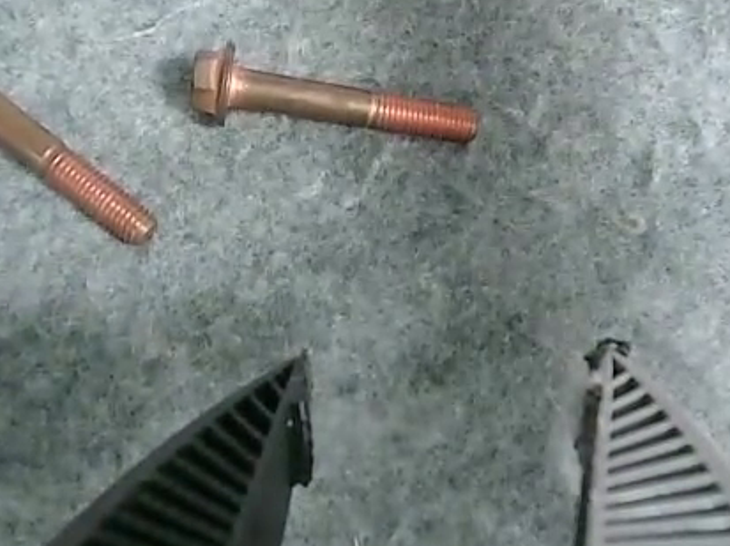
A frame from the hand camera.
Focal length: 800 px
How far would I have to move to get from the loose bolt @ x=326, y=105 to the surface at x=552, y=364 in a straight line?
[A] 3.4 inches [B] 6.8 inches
A
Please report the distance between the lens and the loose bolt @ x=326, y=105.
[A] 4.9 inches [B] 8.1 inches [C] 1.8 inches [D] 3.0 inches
B
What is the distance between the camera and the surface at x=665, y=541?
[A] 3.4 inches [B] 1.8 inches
A
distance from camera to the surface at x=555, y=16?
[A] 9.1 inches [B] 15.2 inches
A
